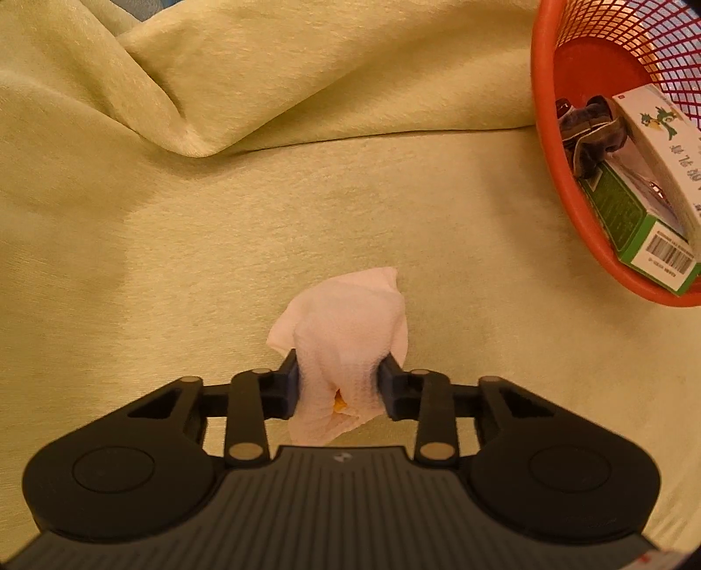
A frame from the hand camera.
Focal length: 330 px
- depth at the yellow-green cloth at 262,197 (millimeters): 242
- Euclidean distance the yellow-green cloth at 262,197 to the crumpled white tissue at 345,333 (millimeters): 153
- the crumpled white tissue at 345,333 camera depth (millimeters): 134
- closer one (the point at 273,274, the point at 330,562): point at 330,562
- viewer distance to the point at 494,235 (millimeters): 212
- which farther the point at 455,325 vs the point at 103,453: point at 455,325
